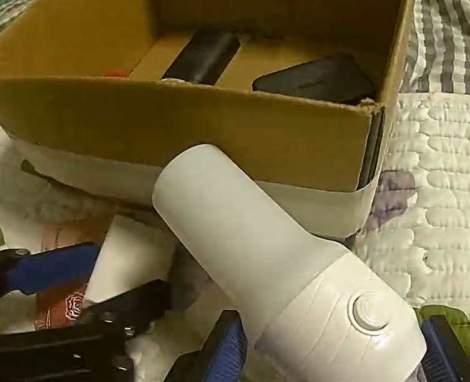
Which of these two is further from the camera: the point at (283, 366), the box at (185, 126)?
The box at (185, 126)
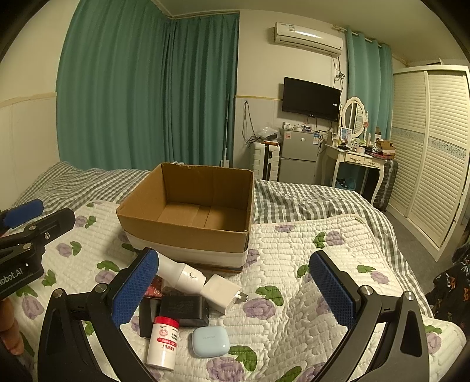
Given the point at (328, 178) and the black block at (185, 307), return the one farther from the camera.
The point at (328, 178)
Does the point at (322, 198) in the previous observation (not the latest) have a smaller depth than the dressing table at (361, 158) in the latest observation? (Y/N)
Y
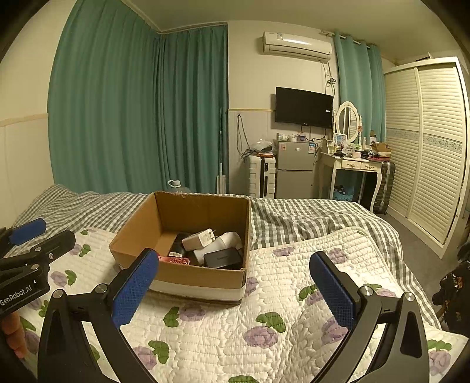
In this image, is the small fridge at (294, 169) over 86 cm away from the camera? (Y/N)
Y
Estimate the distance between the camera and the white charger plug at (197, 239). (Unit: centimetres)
Around 34.3 cm
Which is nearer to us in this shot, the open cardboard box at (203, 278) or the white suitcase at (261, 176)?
The open cardboard box
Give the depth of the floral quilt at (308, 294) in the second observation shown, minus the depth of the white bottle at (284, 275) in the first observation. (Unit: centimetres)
11.6 cm
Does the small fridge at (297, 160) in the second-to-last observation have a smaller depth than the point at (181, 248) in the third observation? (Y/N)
N
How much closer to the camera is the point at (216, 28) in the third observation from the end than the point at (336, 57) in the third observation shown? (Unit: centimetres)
128.3 cm
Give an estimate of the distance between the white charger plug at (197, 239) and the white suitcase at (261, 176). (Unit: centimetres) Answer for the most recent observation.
Around 154.0 cm
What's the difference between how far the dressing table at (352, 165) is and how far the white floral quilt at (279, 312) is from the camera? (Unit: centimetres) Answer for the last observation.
Around 139.2 cm
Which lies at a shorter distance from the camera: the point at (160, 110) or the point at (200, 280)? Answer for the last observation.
The point at (200, 280)
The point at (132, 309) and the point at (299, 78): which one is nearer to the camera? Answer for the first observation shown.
The point at (132, 309)
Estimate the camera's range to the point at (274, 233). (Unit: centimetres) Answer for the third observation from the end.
Around 10.9 cm
